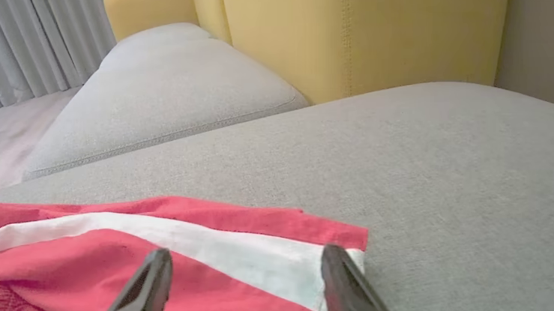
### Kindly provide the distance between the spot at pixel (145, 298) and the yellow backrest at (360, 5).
Looks like 0.62 meters.

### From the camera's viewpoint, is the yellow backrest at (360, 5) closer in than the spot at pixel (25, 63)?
Yes.

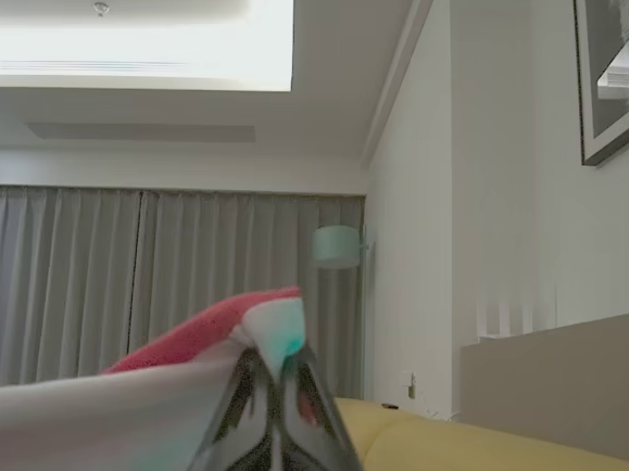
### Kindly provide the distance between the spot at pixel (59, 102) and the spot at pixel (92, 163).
Looks like 0.57 meters.

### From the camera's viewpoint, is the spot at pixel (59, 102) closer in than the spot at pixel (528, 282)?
No.

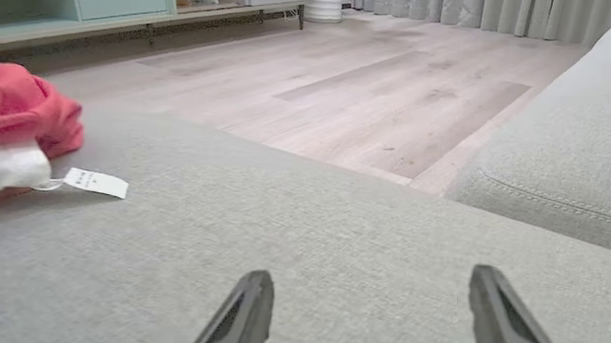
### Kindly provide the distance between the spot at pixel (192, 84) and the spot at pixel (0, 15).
Looks like 0.81 meters.

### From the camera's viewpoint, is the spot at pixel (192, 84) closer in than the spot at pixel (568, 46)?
Yes.

